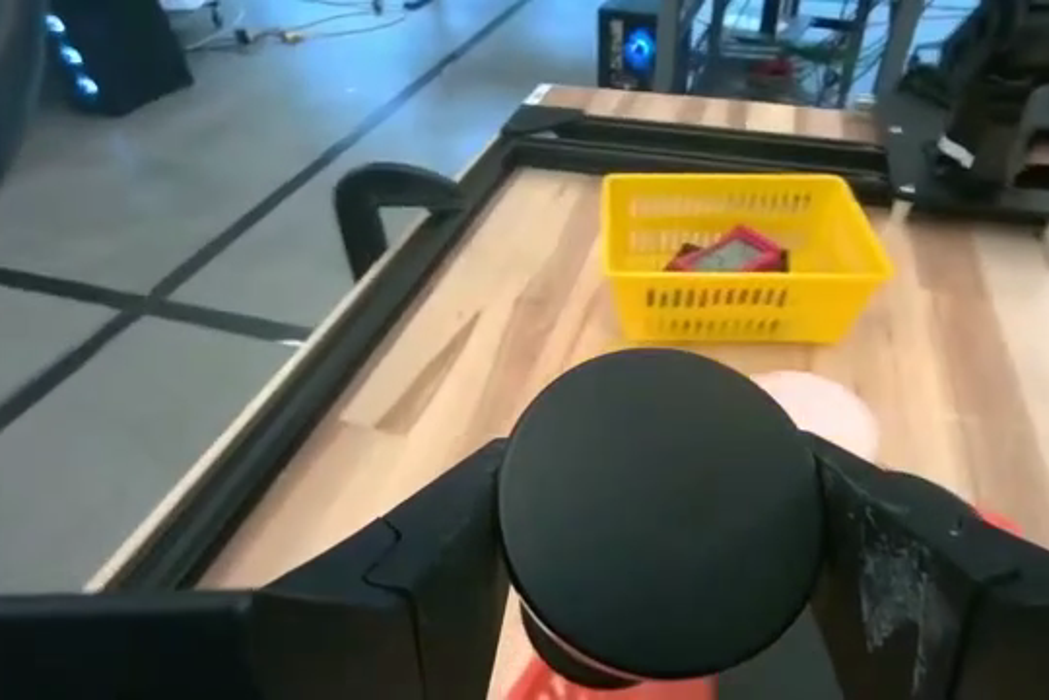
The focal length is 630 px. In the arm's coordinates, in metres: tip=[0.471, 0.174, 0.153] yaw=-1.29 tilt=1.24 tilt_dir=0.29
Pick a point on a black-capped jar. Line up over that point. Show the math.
Black-capped jar: at (665, 510)
Going straight down, the gripper lands at: (656, 466)
Error right in the image ≈ 0.000 m
Error up in the image ≈ -0.020 m
Image right, in the arm's axes = (cos(yaw), sin(yaw)) = (cos(-1.29), sin(-1.29)) = (0.277, -0.961)
Image up, in the arm's axes = (-sin(yaw), cos(yaw)) = (0.961, 0.277)
Move = error right × image right + error up × image up = 0.000 × (0.277, -0.961) + (-0.020) × (0.961, 0.277) = (-0.019, -0.006) m
Goal = tip + move = (0.471, 0.174) + (-0.019, -0.006) = (0.452, 0.168) m
Length of the move = √((-0.019)² + (-0.006)²) = 0.01992 m
Lined up before moving (within 0.02 m)? 0.01992 < 0.02, so yes
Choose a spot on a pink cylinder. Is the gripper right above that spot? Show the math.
Pink cylinder: at (816, 413)
Going straight down, the gripper lands at: (656, 466)
Error right in the image ≈ 0.055 m
Error up in the image ≈ 0.066 m
Image right, in the arm's axes = (cos(yaw), sin(yaw)) = (cos(-1.29), sin(-1.29)) = (0.277, -0.961)
Image up, in the arm's axes = (-sin(yaw), cos(yaw)) = (0.961, 0.277)
Move = error right × image right + error up × image up = 0.055 × (0.277, -0.961) + 0.066 × (0.961, 0.277) = (0.079, -0.035) m
Goal = tip + move = (0.471, 0.174) + (0.079, -0.035) = (0.550, 0.139) m
Length of the move = √(0.079² + (-0.035)²) = 0.086 m
Lined up (within 0.02 m)? 0.086 ≥ 0.02, so no
